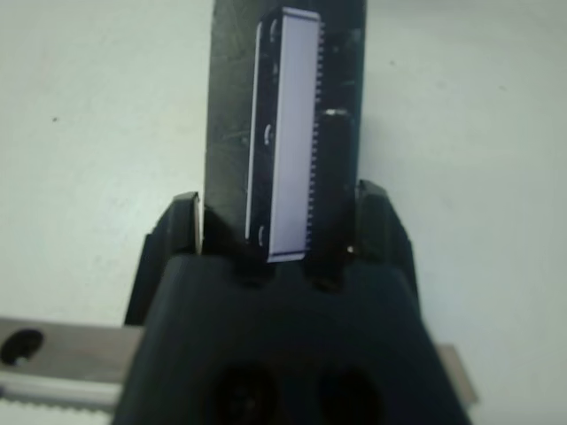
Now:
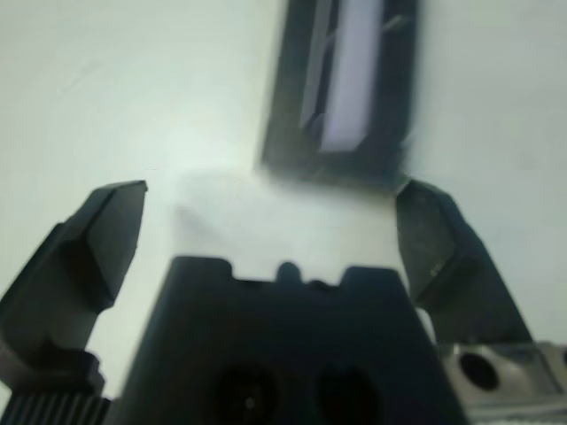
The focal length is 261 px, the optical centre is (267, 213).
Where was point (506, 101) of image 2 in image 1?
[429, 139]
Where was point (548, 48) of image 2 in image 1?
[458, 97]
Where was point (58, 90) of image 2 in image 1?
[13, 130]
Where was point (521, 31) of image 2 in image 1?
[434, 86]
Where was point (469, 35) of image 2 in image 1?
[393, 91]
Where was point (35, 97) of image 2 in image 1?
out of view
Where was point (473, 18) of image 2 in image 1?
[394, 78]
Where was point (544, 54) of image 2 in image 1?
[455, 102]
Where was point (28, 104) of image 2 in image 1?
out of view
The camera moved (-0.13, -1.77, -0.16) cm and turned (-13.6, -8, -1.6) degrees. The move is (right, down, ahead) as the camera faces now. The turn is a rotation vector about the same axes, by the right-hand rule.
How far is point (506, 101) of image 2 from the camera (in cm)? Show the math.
Same point in image 1: (429, 139)
Lens distortion: small
Corrected for the turn = (429, 139) rotated by (13.6, 8, 1.6) degrees = (511, 59)
Parallax in y = 59 − 101 = -42 px
Pixels from centre = 59 − 213 = -154 px
Depth = (focal length × move down − pixels from centre × move ahead) ÷ parallax = (261 × (-1.77) − (-154) × (-0.16)) ÷ (-42) = (-461.97 − 24.64) ÷ (-42) = -486.61 ÷ (-42) = 11.6 cm
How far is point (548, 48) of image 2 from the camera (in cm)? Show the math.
Same point in image 1: (458, 97)
Lens distortion: too large to triangulate
Depth by eye ≈ 11.7 cm
